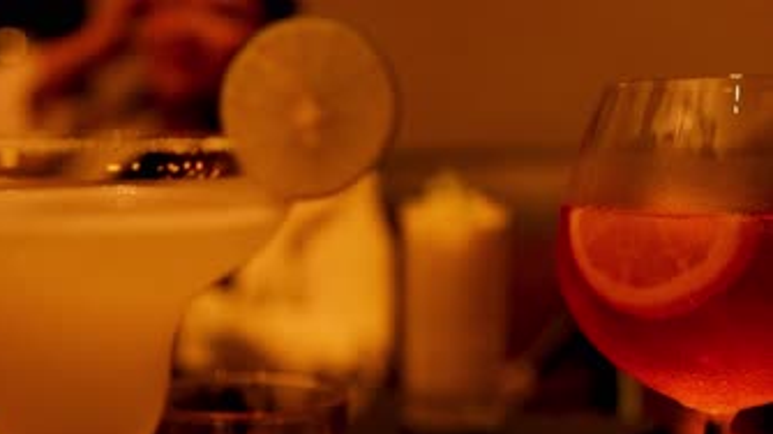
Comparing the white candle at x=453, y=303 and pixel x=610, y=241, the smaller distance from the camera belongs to pixel x=610, y=241.
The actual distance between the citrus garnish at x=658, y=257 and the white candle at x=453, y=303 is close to 34.2 cm.
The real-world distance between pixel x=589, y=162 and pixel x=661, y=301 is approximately 4.8 cm.
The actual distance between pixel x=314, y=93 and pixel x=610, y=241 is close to 15.6 cm.
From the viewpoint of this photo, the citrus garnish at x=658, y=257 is 53.9 cm away.
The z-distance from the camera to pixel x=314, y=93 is 66.9 cm.
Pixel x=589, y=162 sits 55.9 cm from the camera.
